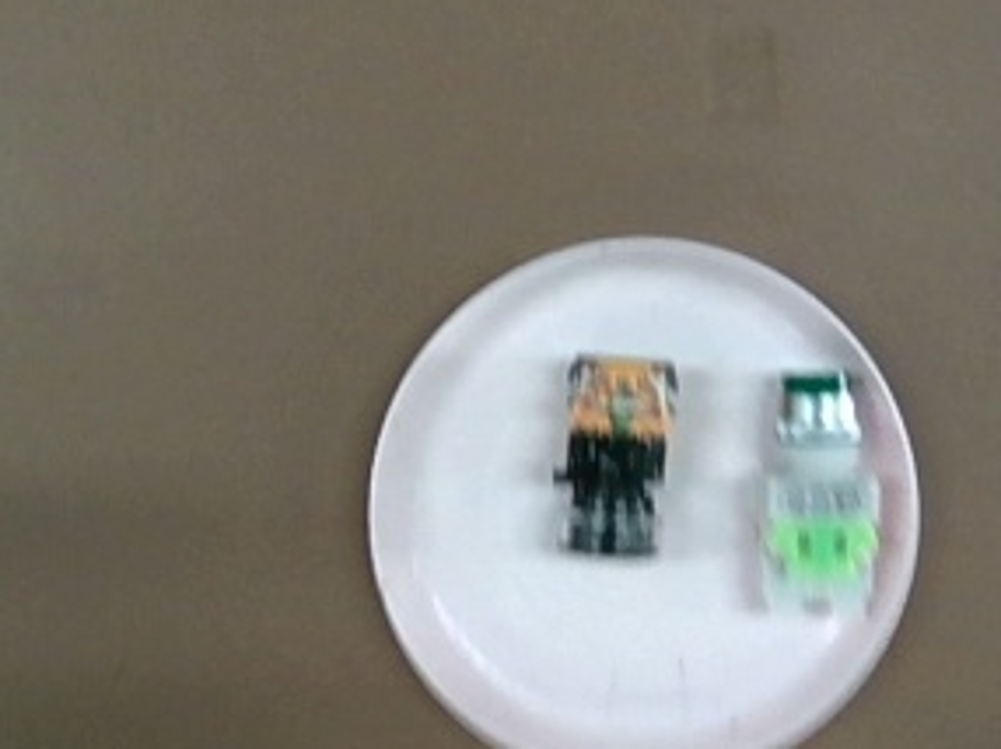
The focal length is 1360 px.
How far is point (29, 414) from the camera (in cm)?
47.1
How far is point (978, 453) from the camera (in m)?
0.47
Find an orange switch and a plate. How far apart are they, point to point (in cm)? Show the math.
Orange switch: pixel (614, 456), depth: about 44.8 cm
Plate: pixel (484, 610), depth: about 47.2 cm
Offset in the image plane: about 6.9 cm
Depth offset = 47.2 - 44.8 = 2.4 cm
Distance = sqrt(offset in the image plane^2 + depth offset^2) = sqrt(6.9^2 + 2.4^2) = 7.3 cm
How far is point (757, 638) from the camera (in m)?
0.47
